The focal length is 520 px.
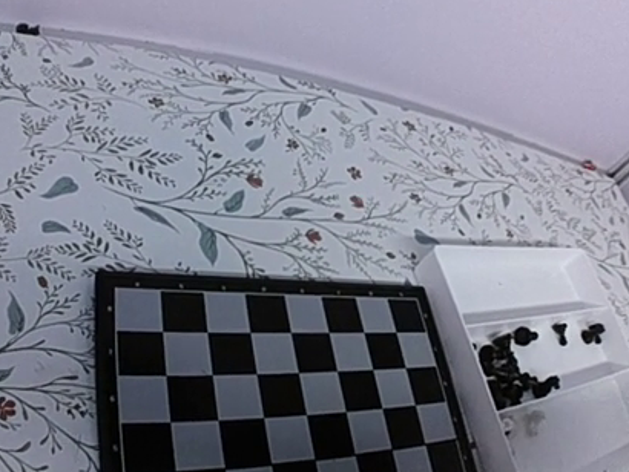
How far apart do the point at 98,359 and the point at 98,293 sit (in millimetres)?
48

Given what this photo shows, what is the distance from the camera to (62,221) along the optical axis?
36.8 centimetres

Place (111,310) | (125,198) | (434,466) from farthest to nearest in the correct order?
(125,198) > (434,466) > (111,310)

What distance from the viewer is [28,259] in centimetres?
33.9

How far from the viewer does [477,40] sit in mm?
630

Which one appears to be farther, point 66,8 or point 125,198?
point 66,8

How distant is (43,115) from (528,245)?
0.55 m

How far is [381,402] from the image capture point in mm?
376

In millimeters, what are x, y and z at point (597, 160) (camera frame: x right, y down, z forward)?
(529, -149, 879)

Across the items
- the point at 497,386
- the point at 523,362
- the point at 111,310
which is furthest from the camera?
the point at 523,362

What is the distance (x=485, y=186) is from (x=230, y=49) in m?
0.35

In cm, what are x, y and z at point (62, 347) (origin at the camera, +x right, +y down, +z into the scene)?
(-16.8, 7.2, 31.6)

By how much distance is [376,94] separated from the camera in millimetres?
664

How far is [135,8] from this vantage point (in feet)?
1.68

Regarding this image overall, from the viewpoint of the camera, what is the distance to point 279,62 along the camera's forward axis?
604 mm

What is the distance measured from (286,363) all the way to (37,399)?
172 mm

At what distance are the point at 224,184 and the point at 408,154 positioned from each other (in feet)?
0.81

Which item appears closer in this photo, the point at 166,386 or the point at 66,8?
the point at 166,386

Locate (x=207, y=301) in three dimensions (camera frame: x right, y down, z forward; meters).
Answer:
(-0.076, 0.046, 0.365)

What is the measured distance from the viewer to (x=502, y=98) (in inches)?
28.50

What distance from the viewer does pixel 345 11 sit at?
0.57m

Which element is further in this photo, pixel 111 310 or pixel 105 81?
pixel 105 81

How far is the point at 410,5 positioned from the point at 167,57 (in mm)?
284
